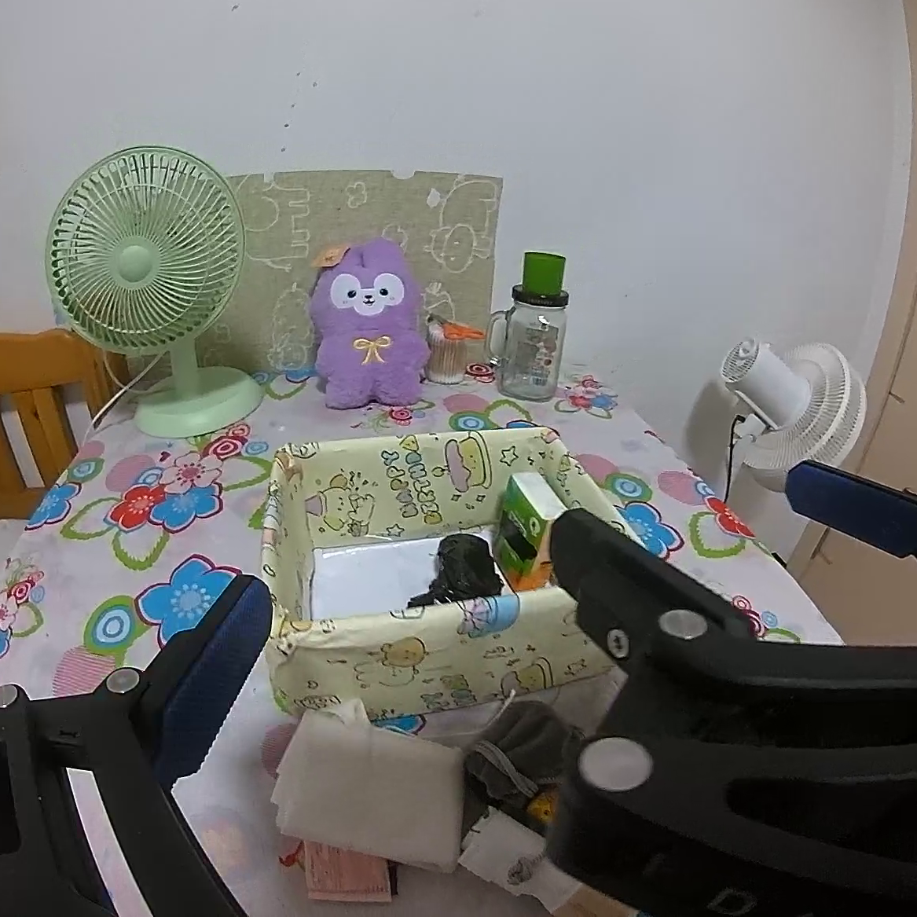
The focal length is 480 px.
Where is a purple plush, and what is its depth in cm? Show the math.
Position in the image: (368, 335)
Edges: (312, 328), (423, 318)
Span in pixels = √((423 - 312)² + (328 - 318)²) = 111 px
Actual span ≈ 14.0 cm
Distance from the camera = focal length × actual span / span in pixels = 480 × 14.0 / 111 = 60.5 cm
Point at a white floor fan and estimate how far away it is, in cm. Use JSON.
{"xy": [801, 398], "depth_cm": 67.4}
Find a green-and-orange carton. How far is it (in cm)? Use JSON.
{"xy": [524, 533], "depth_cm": 31.0}
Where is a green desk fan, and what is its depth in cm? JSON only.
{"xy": [148, 264], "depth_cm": 35.6}
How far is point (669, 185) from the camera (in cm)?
65.0
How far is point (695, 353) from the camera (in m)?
0.820
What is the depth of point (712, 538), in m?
0.398
